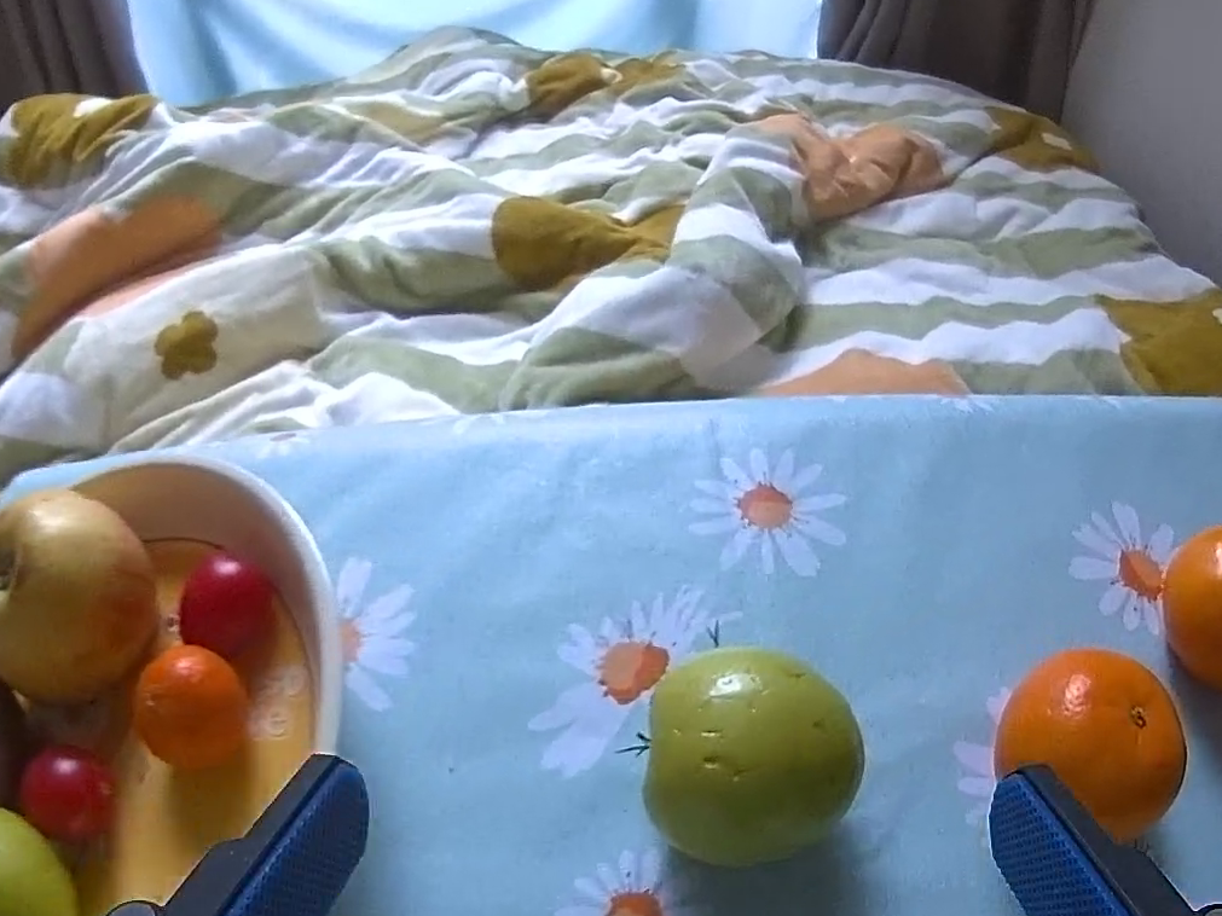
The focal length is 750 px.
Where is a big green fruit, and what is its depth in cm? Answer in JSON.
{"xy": [751, 742], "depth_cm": 15.7}
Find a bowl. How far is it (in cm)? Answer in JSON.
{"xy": [174, 497], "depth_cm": 22.0}
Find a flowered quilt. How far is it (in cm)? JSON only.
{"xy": [482, 224], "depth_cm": 59.5}
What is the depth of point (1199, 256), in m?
0.810
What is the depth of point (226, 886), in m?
0.072
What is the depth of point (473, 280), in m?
0.603
